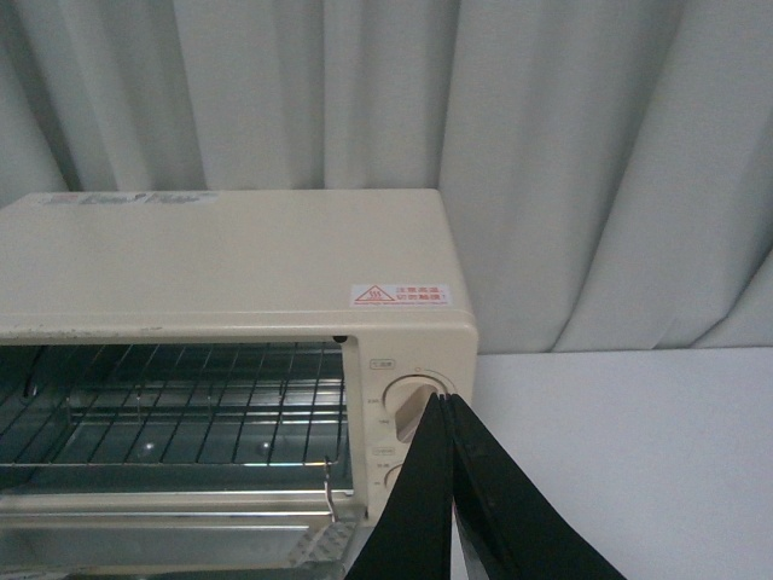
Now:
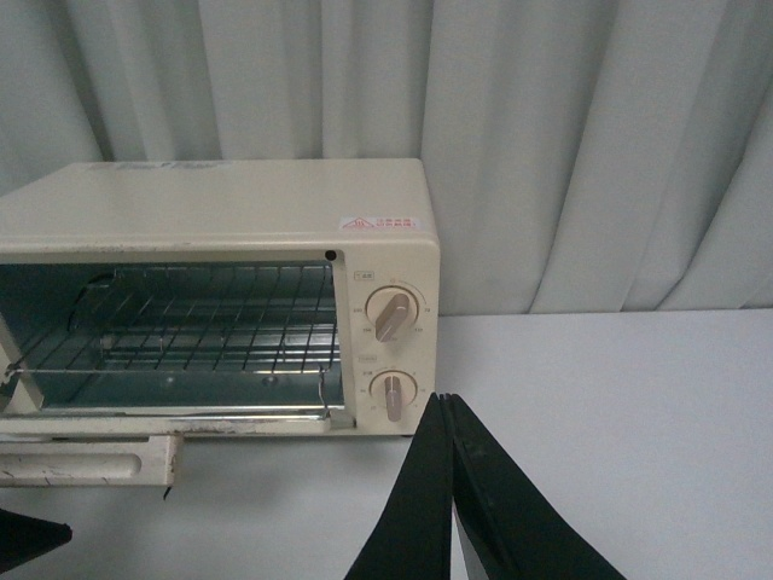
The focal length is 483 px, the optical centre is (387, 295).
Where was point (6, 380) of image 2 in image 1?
out of view
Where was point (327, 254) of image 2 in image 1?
[337, 337]
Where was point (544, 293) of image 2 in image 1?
[571, 331]
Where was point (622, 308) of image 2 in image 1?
[655, 346]
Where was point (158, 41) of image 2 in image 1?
[128, 53]
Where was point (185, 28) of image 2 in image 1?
[160, 37]
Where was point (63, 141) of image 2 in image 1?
[18, 169]
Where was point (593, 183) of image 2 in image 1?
[638, 218]
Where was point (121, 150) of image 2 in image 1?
[89, 176]
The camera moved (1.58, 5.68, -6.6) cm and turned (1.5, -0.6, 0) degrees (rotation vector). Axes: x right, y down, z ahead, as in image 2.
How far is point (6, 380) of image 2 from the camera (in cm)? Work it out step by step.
In image 1: out of view, so can't triangulate
Estimated depth ≈ 37.1 cm
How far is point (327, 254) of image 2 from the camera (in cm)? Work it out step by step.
In image 1: (337, 337)
Lens distortion: small
Corrected for the turn = (337, 337) rotated by (-1.5, 0.6, 0) degrees = (342, 350)
Parallax in y = 350 - 254 = 96 px
Pixels from centre = 350 - 295 = 55 px
Depth = (focal length × move down - pixels from centre × move ahead) / parallax = (483 × 5.68 - 55 × (-6.6)) / 96 = (2743.44 - (-363)) / 96 = 3106.44 / 96 = 32.4 cm
